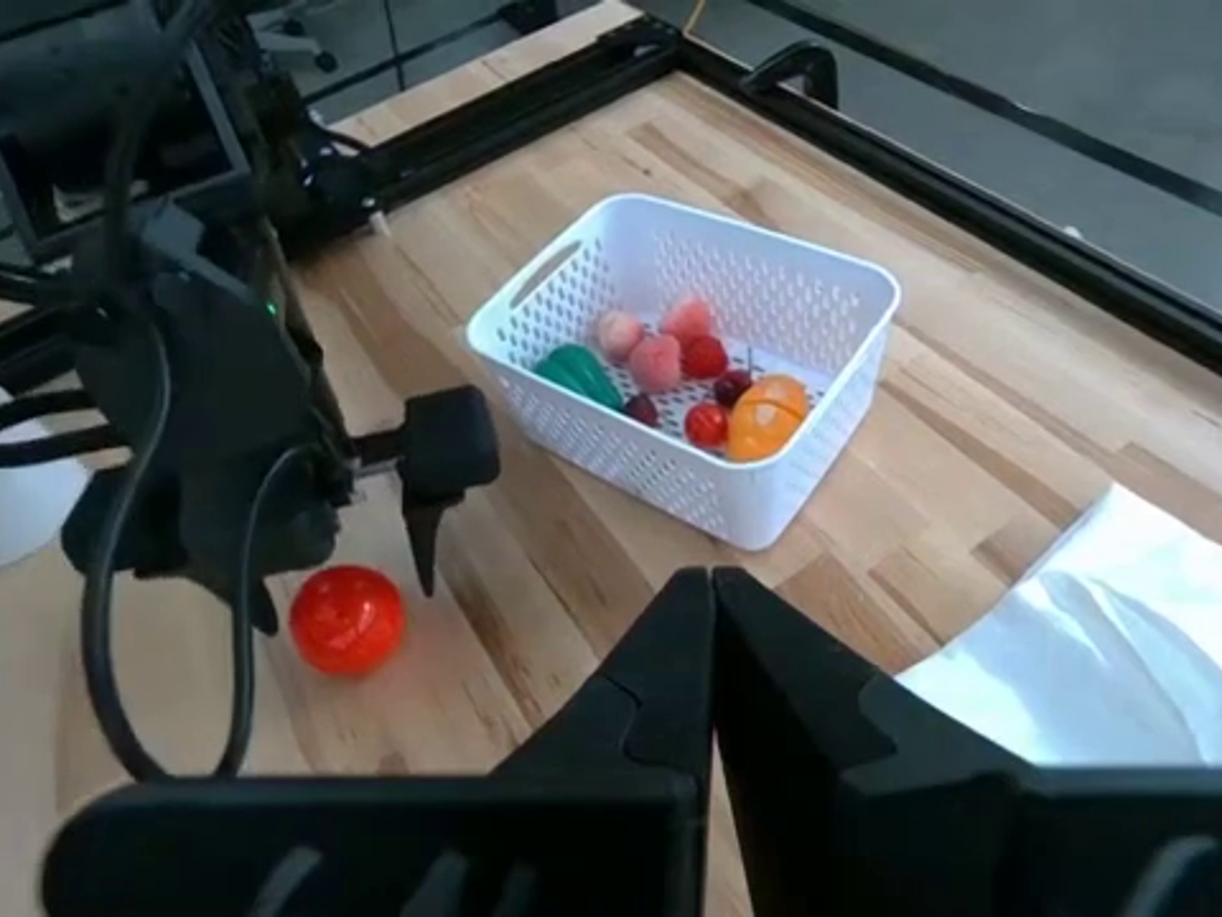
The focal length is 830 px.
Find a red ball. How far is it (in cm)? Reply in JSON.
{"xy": [350, 602], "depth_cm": 39.8}
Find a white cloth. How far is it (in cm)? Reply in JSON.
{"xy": [1151, 658], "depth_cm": 32.7}
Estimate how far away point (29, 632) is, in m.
0.47
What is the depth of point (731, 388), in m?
0.48
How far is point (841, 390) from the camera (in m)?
0.39
